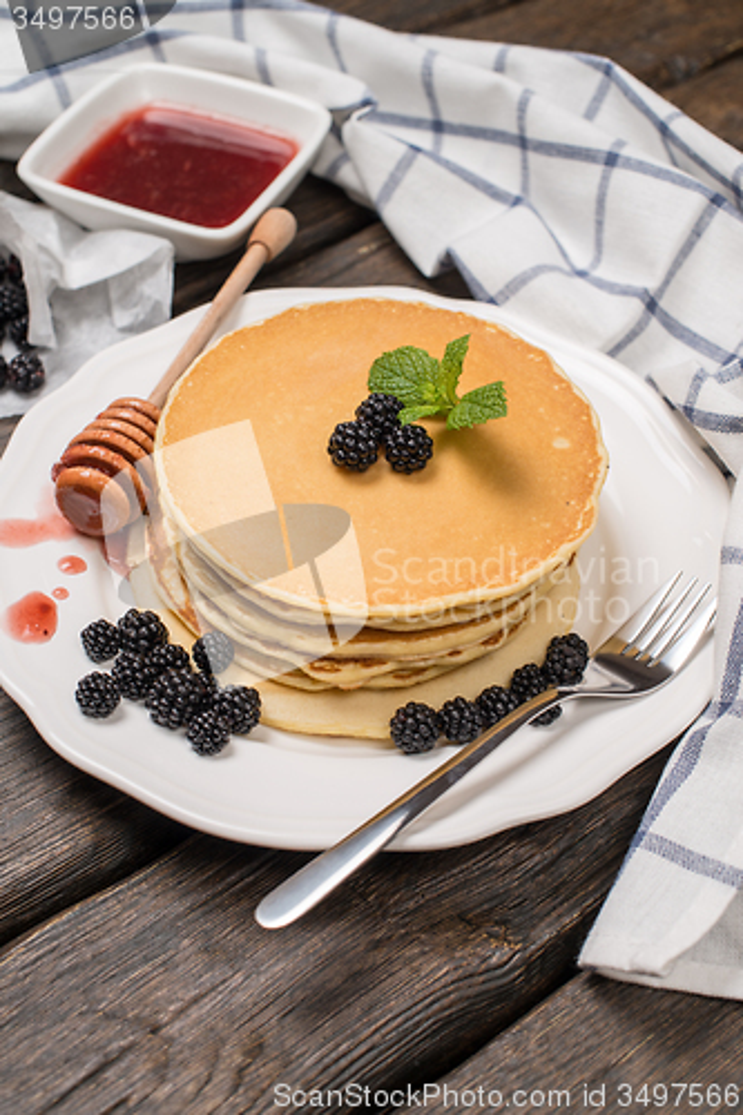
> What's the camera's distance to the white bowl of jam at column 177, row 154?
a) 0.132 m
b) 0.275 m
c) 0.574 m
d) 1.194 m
c
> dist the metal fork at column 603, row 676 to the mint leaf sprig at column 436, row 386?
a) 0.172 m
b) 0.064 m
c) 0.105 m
c
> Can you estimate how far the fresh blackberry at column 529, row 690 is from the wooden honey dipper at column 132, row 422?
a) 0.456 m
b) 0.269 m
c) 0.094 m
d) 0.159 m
d
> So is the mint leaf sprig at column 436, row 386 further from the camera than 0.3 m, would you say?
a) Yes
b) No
a
